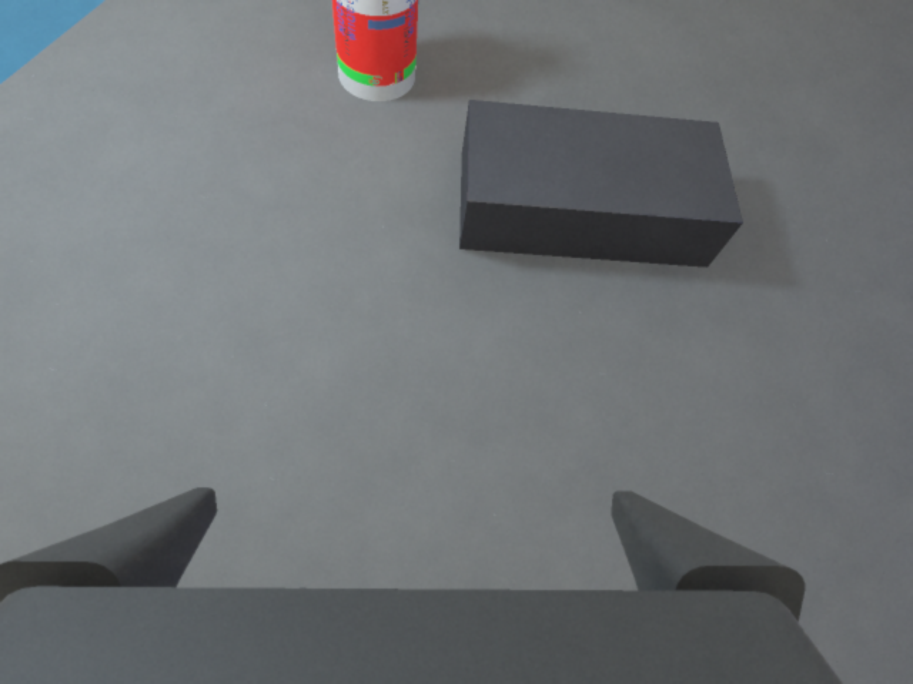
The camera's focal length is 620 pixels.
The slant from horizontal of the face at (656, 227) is 90°.
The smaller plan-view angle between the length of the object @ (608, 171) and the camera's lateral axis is 1°.
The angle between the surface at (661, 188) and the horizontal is 0°.
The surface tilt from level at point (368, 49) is 90°.
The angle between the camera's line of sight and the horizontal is 62°.
